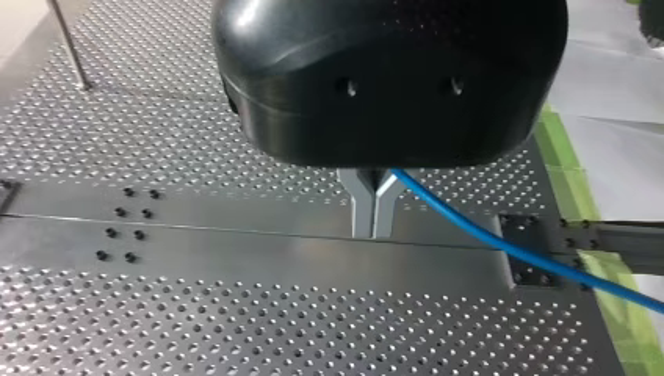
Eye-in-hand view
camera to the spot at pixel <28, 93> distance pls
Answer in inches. about 26.4 in
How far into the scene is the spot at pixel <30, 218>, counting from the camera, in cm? about 53.3 cm
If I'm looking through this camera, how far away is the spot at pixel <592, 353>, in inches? about 19.0 in
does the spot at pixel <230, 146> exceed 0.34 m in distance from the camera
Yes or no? yes
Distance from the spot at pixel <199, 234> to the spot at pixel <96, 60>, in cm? about 38.3 cm
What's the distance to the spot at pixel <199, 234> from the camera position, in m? about 0.538 m
